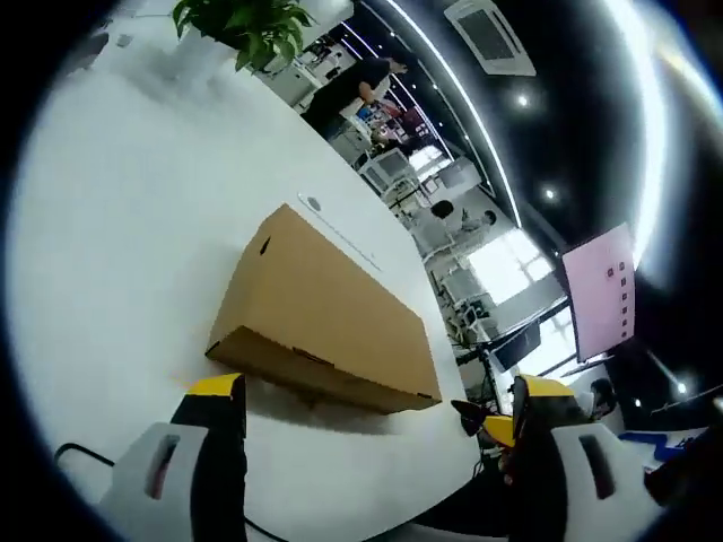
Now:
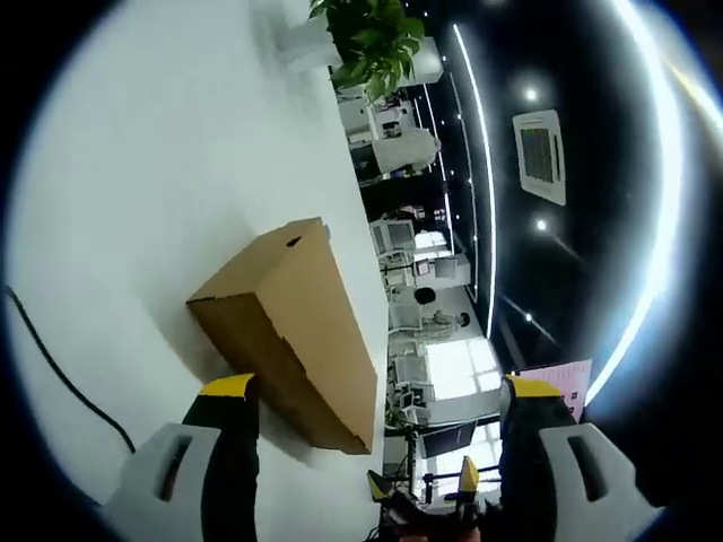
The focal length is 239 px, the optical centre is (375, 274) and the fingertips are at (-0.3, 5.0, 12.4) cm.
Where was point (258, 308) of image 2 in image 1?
[255, 335]
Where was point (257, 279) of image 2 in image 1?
[243, 308]
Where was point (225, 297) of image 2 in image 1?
[225, 339]
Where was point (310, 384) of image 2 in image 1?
[346, 373]
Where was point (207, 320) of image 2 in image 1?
[228, 360]
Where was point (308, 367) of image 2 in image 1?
[335, 360]
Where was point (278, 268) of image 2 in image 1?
[258, 285]
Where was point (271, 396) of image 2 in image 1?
[323, 394]
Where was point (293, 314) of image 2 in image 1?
[295, 319]
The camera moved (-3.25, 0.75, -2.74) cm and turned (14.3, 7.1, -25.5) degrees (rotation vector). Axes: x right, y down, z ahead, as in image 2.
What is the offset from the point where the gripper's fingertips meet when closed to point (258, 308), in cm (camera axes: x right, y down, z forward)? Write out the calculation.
Match in image 1: (255, 335)
Lens distortion: too large to triangulate
Depth ≈ 14.4 cm
Right of the camera ≈ -7.7 cm
Down from the camera ≈ 2.2 cm
Offset = (right, down, depth) - fingertips = (-7.7, 2.2, 14.4) - (-0.3, 5.0, 12.4) = (-7.4, -2.8, 2.0) cm
Between the fingers? no
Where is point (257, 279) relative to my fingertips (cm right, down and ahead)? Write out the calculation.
Match in image 1: (243, 308)
Lens distortion: too large to triangulate
Depth ≈ 15.3 cm
Right of the camera ≈ -8.3 cm
Down from the camera ≈ 0.3 cm
Offset = (right, down, depth) - fingertips = (-8.3, 0.3, 15.3) - (-0.3, 5.0, 12.4) = (-8.0, -4.7, 2.9) cm
Between the fingers? no
